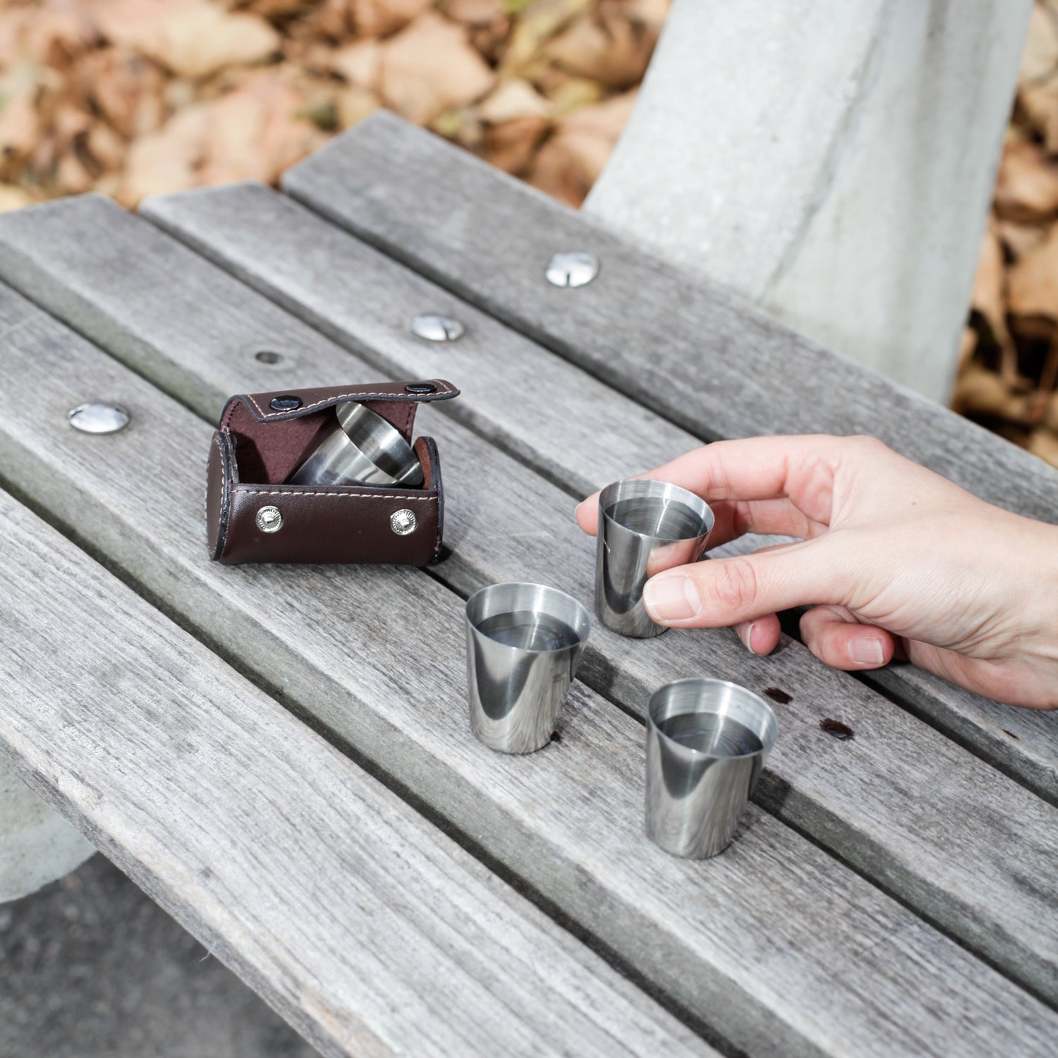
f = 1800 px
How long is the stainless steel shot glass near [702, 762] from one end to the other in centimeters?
Around 4.9 cm long.
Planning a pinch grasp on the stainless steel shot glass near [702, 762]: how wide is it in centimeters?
Just about 3.1 cm.
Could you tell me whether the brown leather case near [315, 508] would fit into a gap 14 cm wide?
yes
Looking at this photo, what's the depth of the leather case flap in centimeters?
It's 57.9 cm away.
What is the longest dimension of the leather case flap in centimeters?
7.2 cm or so.
